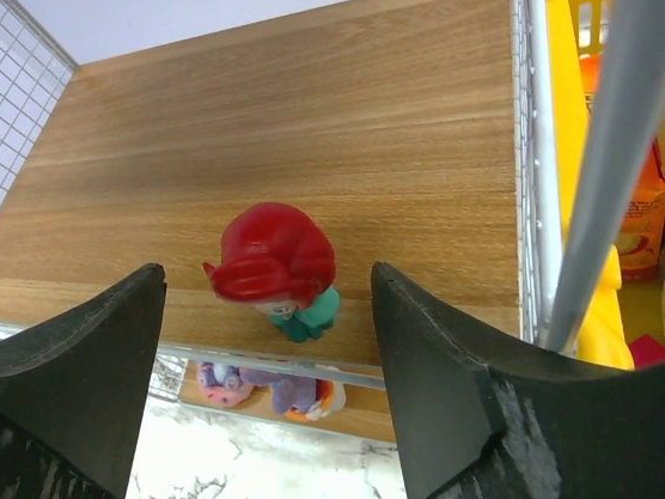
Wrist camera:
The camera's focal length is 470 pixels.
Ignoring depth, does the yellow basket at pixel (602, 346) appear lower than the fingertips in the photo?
Yes.
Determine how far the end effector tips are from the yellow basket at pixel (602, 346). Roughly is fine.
Roughly 4 in.
